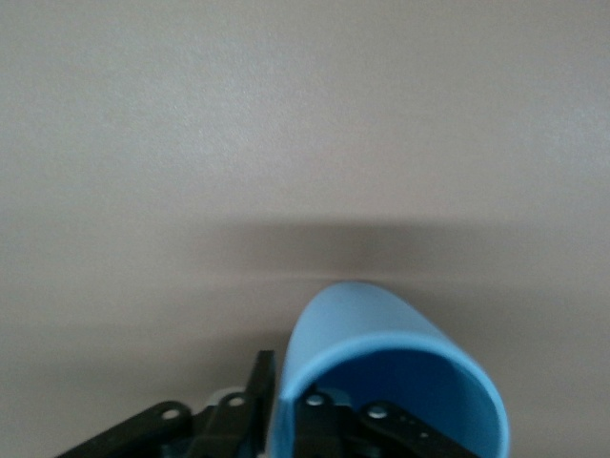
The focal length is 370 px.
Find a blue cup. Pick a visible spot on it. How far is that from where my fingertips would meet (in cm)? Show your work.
Where the fingertips would meet: at (284, 372), depth ≈ 16.4 cm
Blue cup: at (360, 343), depth ≈ 13.7 cm
Ahead = object depth − fingertip depth = 13.7 − 16.4 = -2.7 cm
Right of the fingertips ≈ 3.0 cm
Down from the fingertips ≈ -2.2 cm
Distance = √(ahead² + right² + down²) = √((-2.7)² + 3.0² + (-2.2)²) = 4.6 cm
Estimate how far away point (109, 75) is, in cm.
18.8
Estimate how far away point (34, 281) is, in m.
0.208
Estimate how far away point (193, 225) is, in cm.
20.6
